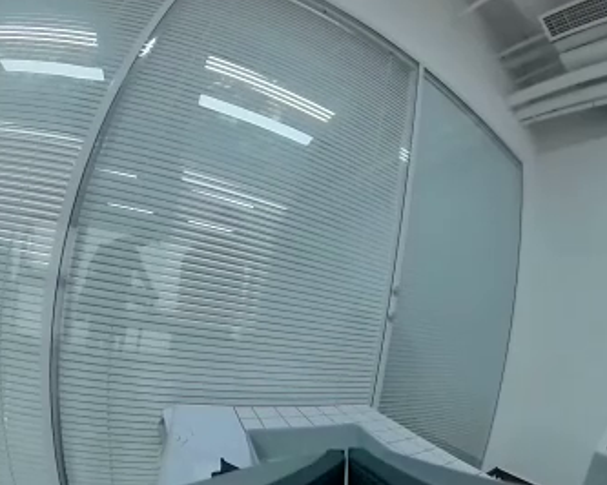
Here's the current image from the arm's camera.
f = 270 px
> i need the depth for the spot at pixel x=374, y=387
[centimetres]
91.2 cm
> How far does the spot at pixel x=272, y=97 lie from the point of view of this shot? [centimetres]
95.0 cm
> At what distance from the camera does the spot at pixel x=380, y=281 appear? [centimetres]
99.8 cm
